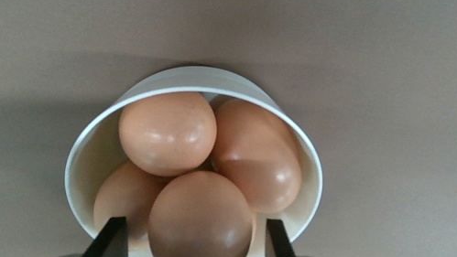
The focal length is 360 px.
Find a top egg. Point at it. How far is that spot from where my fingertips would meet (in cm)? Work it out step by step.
Where the fingertips would meet: at (198, 235), depth ≈ 16.4 cm
Top egg: at (201, 226), depth ≈ 12.9 cm
Ahead = object depth − fingertip depth = 12.9 − 16.4 = -3.5 cm
Right of the fingertips ≈ 0.3 cm
Down from the fingertips ≈ -1.6 cm
Total distance = √(ahead² + right² + down²) = √((-3.5)² + 0.3² + (-1.6)²) = 3.9 cm
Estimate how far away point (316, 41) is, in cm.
17.8
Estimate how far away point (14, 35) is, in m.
0.171
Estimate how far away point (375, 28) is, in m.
0.176
